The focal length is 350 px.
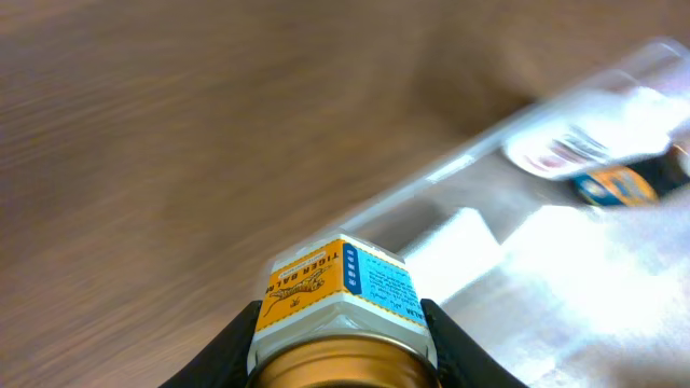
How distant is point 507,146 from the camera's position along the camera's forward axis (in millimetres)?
313

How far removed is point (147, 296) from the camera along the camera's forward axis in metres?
0.273

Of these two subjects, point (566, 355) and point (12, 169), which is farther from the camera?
point (566, 355)

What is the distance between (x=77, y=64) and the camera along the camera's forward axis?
28.9 centimetres

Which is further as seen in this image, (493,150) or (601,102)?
(493,150)

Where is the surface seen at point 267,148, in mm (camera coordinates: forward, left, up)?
(298, 67, 40)

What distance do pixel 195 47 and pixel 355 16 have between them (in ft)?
0.476

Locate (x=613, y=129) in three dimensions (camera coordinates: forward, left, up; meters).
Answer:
(0.223, -0.172, 0.042)

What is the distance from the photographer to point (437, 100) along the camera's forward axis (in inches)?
12.61

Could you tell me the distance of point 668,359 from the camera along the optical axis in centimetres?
31.8

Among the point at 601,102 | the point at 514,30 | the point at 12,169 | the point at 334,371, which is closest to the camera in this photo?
the point at 334,371

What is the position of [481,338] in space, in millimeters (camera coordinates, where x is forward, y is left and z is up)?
(300, -116, -124)

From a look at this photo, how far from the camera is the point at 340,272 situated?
0.259ft

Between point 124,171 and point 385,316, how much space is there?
0.938 feet

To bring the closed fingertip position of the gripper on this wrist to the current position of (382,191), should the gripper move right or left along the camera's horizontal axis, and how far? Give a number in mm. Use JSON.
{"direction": "right", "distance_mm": 32}

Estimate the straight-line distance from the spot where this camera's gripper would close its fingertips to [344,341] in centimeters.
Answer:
2.8

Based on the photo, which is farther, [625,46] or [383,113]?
[625,46]

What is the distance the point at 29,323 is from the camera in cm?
26.2

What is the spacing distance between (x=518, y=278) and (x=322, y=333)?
0.290 m

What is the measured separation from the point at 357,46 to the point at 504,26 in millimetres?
148

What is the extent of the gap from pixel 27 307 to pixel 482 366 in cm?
33.9

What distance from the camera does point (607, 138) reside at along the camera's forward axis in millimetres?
228

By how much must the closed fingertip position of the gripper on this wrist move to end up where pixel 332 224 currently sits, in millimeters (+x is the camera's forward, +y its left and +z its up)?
(201, 11, 9)

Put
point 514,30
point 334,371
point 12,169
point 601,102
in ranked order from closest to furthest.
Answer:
point 334,371, point 601,102, point 12,169, point 514,30

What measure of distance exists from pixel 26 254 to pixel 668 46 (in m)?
0.619

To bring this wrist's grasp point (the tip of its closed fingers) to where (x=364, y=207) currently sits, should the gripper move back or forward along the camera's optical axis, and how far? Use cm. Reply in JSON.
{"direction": "forward", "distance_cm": 20.6}

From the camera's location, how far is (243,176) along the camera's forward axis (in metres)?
0.293
